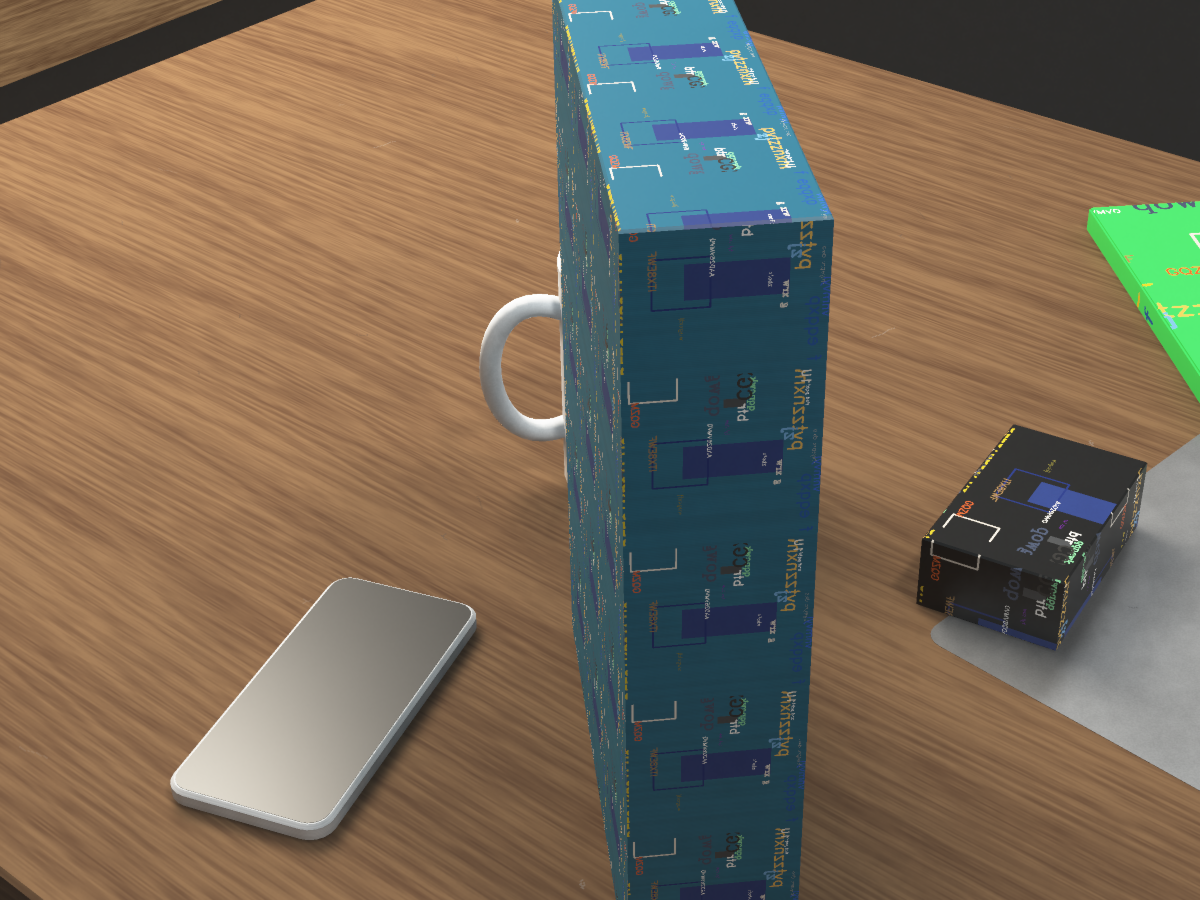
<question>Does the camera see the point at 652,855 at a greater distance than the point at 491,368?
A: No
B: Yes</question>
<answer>A: No</answer>
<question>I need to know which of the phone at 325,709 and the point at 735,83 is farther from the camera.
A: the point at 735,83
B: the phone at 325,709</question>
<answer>B: the phone at 325,709</answer>
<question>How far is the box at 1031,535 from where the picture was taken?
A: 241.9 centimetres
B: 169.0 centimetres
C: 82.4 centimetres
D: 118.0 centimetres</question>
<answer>C: 82.4 centimetres</answer>
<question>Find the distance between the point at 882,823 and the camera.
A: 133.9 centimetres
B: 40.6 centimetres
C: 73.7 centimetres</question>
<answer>C: 73.7 centimetres</answer>
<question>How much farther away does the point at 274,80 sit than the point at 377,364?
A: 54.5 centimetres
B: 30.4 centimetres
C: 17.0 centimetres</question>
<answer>B: 30.4 centimetres</answer>
